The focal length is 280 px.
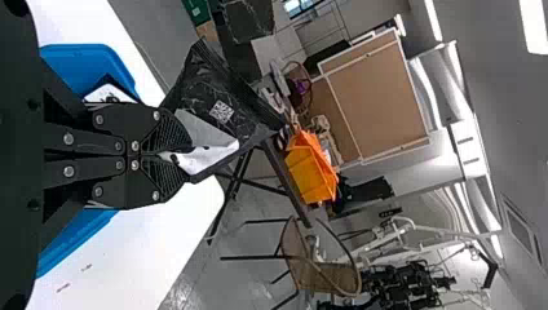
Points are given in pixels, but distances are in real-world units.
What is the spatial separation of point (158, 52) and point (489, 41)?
3631 millimetres

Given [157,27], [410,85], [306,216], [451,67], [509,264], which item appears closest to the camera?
[306,216]

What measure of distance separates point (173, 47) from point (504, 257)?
628.8 centimetres

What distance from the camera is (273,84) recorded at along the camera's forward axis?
5.713 ft

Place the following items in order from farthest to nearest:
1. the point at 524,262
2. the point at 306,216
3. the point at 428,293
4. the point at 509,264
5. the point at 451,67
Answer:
the point at 509,264 > the point at 524,262 > the point at 451,67 > the point at 428,293 > the point at 306,216

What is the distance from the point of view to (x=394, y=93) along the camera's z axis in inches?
129.70

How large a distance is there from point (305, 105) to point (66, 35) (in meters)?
2.833

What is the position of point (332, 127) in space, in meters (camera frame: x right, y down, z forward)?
(0.700, -0.341, 3.588)

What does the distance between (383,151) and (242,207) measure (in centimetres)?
212.1

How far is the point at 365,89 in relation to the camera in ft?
10.909

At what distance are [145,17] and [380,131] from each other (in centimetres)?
279.5

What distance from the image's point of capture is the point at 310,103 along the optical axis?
10.924 ft

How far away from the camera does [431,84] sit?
3972 millimetres

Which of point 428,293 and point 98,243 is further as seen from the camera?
point 428,293

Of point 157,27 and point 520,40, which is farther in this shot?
point 520,40

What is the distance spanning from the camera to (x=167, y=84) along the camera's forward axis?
2148 millimetres

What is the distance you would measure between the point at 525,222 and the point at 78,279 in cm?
522.4

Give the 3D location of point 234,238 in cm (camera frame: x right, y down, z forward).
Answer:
(-32.9, 64.2, 212.7)

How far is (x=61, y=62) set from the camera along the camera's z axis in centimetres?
41.2

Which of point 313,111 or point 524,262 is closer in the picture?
point 313,111

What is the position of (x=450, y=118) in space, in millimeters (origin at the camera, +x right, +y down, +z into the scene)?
(2518, -522, 4067)

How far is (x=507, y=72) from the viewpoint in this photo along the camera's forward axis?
3.148 metres

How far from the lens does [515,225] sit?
4221mm
